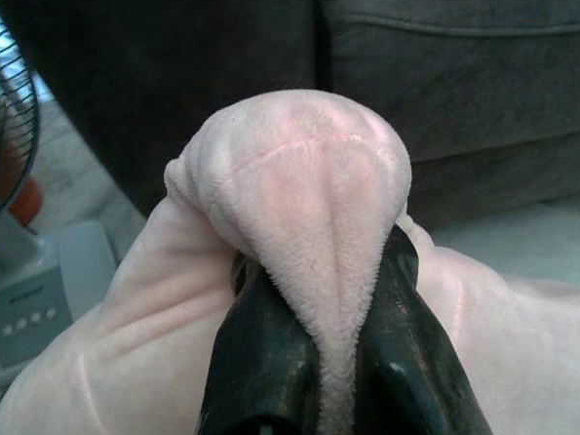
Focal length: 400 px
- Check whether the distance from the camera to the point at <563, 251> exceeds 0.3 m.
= yep
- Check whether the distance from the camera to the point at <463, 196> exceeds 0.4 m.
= yep
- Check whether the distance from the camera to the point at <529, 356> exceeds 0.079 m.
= yep
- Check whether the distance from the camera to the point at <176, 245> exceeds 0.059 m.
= yep
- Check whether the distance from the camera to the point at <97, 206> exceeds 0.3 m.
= yep
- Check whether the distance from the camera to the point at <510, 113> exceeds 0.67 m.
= nope
